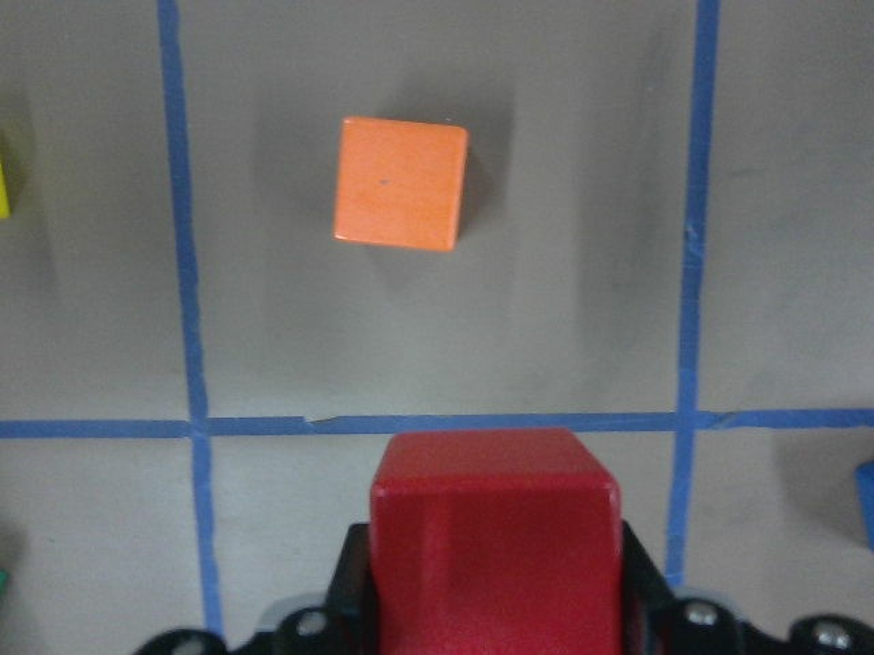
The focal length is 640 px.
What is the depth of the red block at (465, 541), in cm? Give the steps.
Physical size ≈ 4.9 cm
Opposite edges: (372, 541), (620, 541)
Size in the image = 620 - 372 = 248 px
Distance from the camera = focal length · physical size / size in the image = 640 · 4.9 / 248 = 12.6 cm
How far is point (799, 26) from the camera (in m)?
0.278
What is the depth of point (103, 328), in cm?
31.8
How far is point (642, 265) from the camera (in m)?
0.301
